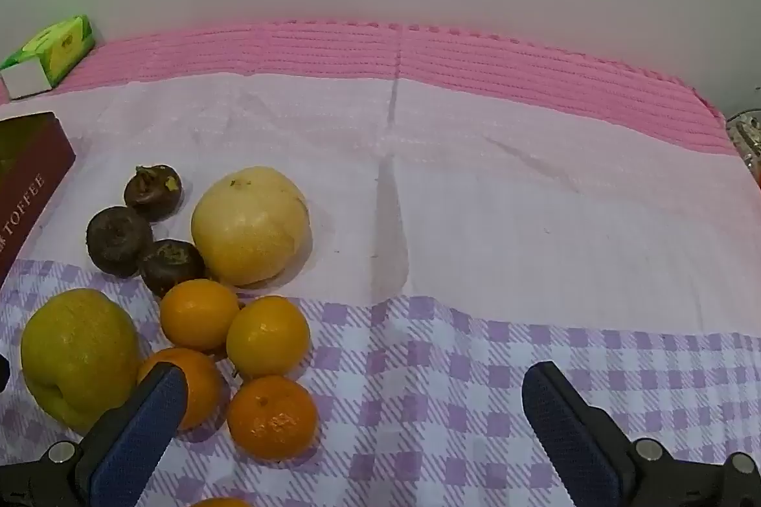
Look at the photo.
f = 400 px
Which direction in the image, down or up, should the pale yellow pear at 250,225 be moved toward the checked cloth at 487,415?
down
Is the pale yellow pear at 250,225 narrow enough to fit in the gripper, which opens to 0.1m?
yes
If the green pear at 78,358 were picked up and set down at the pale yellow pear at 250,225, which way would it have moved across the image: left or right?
right
